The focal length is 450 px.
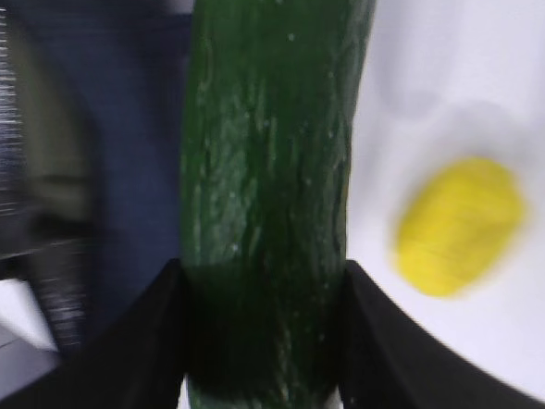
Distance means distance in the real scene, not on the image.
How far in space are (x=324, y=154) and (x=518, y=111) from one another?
0.161m

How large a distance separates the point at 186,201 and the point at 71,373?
0.043 metres

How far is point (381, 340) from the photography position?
0.082 m

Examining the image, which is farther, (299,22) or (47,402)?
(299,22)

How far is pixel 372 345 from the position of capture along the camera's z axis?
8.4cm

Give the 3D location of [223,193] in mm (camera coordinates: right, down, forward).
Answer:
(-10, -2, 96)

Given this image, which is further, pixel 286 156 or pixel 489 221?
pixel 489 221

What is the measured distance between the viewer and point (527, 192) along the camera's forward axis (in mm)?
219

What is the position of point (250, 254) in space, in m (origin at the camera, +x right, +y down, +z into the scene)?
(-0.005, 0.011, 0.096)

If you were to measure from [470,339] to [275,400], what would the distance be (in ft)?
0.588

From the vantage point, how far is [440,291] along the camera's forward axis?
0.712 feet

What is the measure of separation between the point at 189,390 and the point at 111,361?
42 millimetres

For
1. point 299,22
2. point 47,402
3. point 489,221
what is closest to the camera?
point 47,402

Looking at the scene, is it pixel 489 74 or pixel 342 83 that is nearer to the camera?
pixel 342 83

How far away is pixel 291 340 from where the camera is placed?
0.330 feet

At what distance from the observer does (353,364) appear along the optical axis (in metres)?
0.098

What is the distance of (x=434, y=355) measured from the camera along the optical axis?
77mm

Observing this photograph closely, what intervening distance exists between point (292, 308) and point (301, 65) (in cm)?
5.1

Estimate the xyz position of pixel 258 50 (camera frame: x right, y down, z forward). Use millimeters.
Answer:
(-3, -31, 89)

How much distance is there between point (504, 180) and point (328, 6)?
14.8 cm

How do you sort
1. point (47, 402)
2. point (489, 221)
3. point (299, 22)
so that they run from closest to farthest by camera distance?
point (47, 402)
point (299, 22)
point (489, 221)

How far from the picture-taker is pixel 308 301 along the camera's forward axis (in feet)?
0.330

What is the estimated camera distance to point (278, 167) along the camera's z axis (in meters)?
0.093
